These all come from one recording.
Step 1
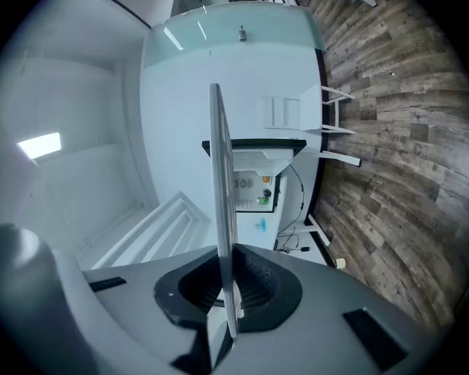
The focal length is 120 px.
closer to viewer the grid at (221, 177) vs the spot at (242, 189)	The grid at (221, 177)
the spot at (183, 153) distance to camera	1.433 metres
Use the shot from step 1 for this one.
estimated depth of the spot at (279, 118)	1.132 metres
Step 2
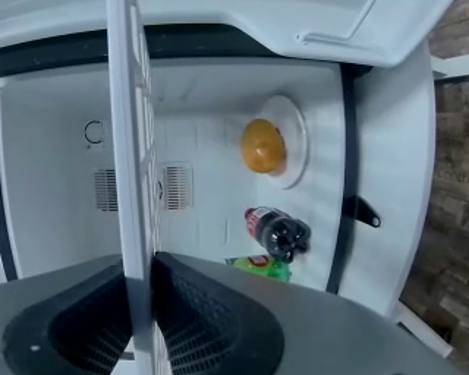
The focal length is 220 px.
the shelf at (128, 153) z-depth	0.073 metres
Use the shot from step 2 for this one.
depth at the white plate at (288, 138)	0.358 metres
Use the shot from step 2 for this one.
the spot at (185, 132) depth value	0.418 metres
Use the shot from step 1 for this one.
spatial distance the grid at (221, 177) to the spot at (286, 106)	1.442 metres
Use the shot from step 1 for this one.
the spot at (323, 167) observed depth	1.273 metres
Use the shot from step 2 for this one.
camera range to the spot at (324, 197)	0.314 metres
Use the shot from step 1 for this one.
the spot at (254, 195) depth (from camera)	1.195 metres
